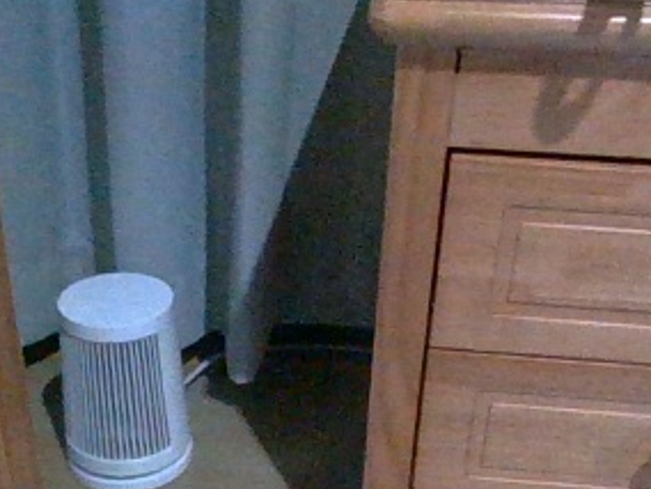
[request] The spot at pixel x=507, y=363 is less than 520 millimeters from camera, true? Yes or no?
[reply] No.
[request] In the actual world, the spot at pixel x=507, y=363 is how far from the spot at pixel x=292, y=462 in mm? Reply in plain English.
[reply] From the spot at pixel x=507, y=363 to the spot at pixel x=292, y=462 it is 373 millimeters.
[request] Give the depth of the spot at pixel x=592, y=3 relative to the camera. I need it in mm. Reply in plain English.
[reply] The camera depth at the spot at pixel x=592, y=3 is 573 millimeters.
[request] Guess how far the spot at pixel x=246, y=432 is from the lens. I need it in mm. Reply in plain English.
[reply] Along the camera's viewing axis, the spot at pixel x=246, y=432 is 1029 millimeters out.
[request] Depth of the spot at pixel x=455, y=14 from the viewer in mm? Reply in plain English.
[reply] The camera sees the spot at pixel x=455, y=14 at a depth of 569 millimeters.
[request] Tell me the distance from the viewpoint to the spot at pixel x=253, y=460. I need it in mm. Reply in plain English.
[reply] The depth of the spot at pixel x=253, y=460 is 981 millimeters.
[request] Let me know the depth of the spot at pixel x=88, y=407. I need it in mm. Reply in plain English.
[reply] The distance between the lens and the spot at pixel x=88, y=407 is 905 millimeters.
